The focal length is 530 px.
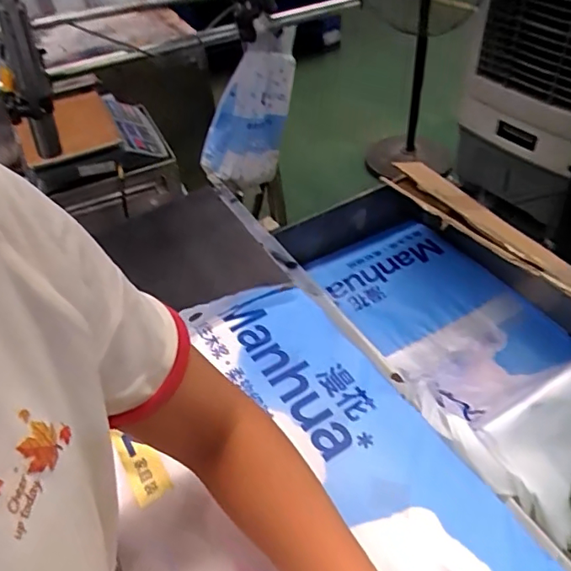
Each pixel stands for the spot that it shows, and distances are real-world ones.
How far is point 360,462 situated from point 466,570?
0.410ft

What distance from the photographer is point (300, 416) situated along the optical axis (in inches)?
21.70

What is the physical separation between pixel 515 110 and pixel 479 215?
1346 millimetres

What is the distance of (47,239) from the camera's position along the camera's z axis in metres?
0.279

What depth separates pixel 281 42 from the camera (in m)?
1.001

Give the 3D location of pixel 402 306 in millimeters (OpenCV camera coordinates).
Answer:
(218, 38, 989)

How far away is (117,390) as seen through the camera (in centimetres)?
33.5

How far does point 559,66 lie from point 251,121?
5.196ft

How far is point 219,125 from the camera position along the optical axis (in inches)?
42.18

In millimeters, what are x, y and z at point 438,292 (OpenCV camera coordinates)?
(289, 14, 1008)

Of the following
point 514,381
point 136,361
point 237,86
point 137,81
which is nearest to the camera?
point 136,361

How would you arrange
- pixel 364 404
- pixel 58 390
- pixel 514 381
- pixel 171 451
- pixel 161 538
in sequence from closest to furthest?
1. pixel 58 390
2. pixel 171 451
3. pixel 161 538
4. pixel 364 404
5. pixel 514 381

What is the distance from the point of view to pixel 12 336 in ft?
0.846

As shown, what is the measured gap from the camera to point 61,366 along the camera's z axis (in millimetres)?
281

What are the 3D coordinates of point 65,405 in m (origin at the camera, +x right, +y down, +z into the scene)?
(-0.116, 0.063, 0.281)

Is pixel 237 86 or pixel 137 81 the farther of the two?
pixel 137 81

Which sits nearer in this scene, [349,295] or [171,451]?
[171,451]

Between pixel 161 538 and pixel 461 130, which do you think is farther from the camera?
pixel 461 130

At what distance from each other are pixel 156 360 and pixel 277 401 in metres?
0.235

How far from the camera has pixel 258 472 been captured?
420 millimetres

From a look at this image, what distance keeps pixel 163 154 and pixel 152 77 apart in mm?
489

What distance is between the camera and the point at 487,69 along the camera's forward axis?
228.3 centimetres

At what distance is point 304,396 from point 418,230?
64.7 cm
